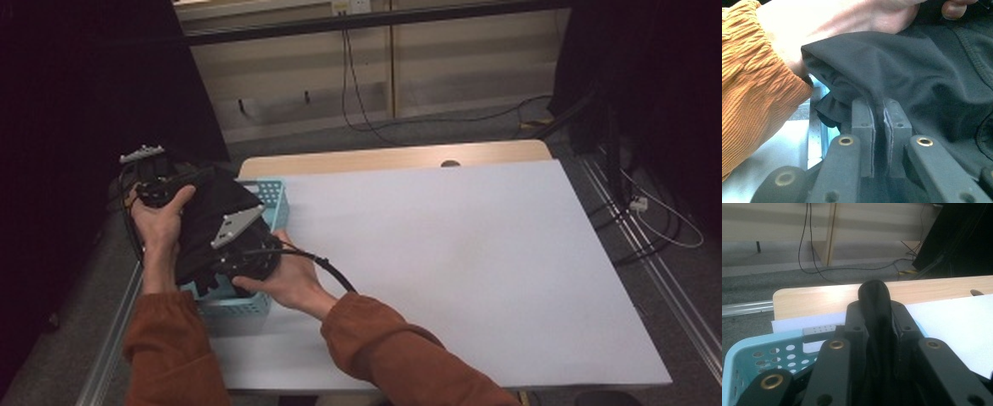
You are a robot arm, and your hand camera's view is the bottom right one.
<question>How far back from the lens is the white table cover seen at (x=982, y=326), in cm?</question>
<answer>Estimated at 40.1 cm.</answer>
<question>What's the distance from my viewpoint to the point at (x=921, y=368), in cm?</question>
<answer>Depth: 6.6 cm.</answer>
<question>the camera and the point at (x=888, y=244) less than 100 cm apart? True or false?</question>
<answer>False</answer>
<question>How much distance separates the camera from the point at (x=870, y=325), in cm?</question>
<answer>It's 8.8 cm away.</answer>
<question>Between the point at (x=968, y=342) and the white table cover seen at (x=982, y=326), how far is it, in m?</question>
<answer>That's roughly 0.081 m.</answer>
